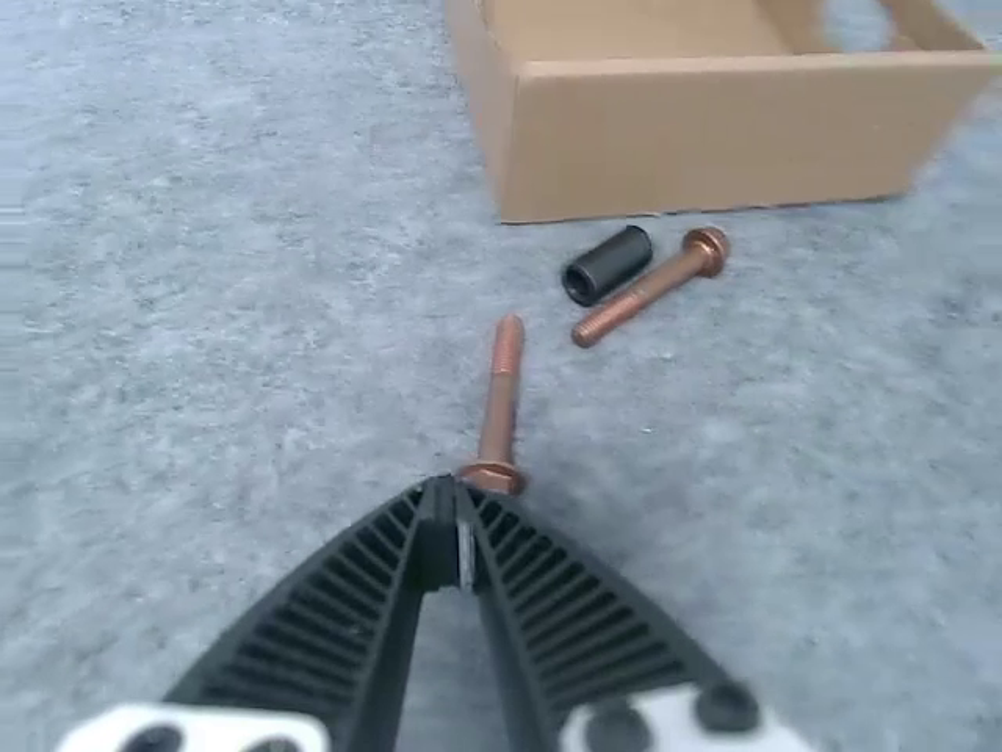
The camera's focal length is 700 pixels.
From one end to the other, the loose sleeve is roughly 0.037 m.
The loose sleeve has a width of 0.018 m.
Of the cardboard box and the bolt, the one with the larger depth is the cardboard box.
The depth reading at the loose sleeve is 0.258 m.
